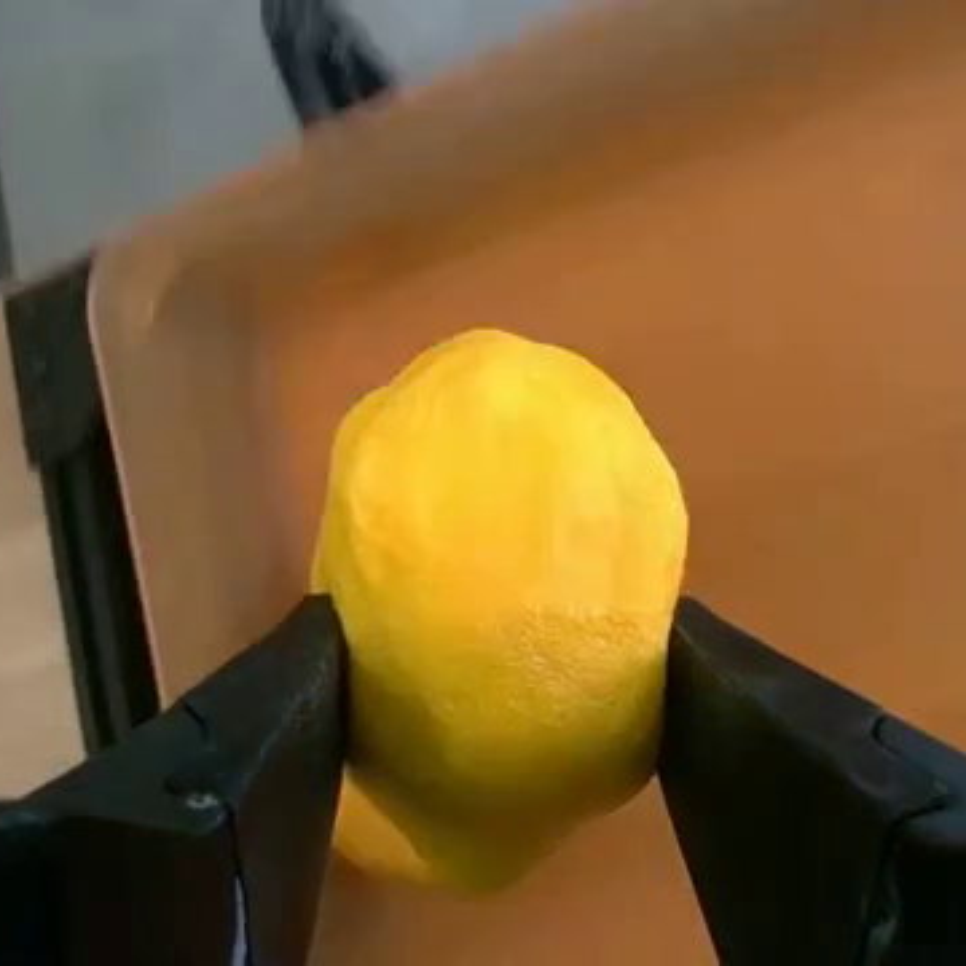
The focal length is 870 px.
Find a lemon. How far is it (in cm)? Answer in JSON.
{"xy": [500, 554], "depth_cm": 9.4}
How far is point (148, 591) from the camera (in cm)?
20.6
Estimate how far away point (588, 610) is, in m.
0.09
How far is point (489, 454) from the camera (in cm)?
9.9
